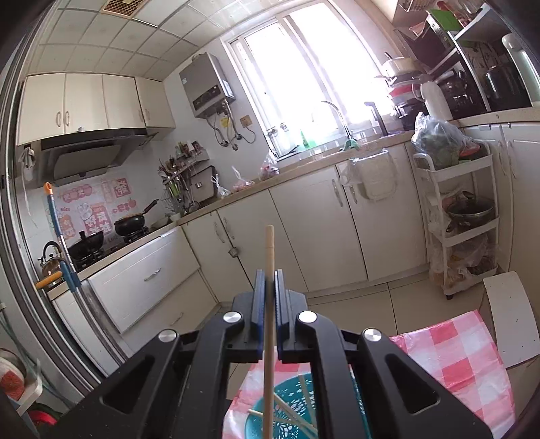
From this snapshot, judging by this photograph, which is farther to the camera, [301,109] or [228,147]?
[228,147]

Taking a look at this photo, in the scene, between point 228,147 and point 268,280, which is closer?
point 268,280

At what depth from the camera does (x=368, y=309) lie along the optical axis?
0.935 metres

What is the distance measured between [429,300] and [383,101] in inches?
52.88

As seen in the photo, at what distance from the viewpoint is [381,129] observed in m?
1.125

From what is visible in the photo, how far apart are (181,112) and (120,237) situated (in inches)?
49.95

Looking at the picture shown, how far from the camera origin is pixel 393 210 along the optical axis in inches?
34.63

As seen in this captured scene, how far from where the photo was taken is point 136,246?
101.7 cm

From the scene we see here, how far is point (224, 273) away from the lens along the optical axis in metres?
1.373

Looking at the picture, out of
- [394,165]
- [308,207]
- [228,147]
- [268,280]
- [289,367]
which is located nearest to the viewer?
[268,280]

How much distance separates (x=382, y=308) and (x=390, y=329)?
0.155m

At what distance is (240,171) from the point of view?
5.368 feet

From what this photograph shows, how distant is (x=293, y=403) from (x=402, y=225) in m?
0.973

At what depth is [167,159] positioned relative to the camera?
1.796 m

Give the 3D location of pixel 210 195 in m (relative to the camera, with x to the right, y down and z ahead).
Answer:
(-0.492, -0.258, 1.662)

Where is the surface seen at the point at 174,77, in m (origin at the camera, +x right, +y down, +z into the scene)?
(-0.971, -1.522, 1.556)

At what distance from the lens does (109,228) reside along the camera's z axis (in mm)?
1320
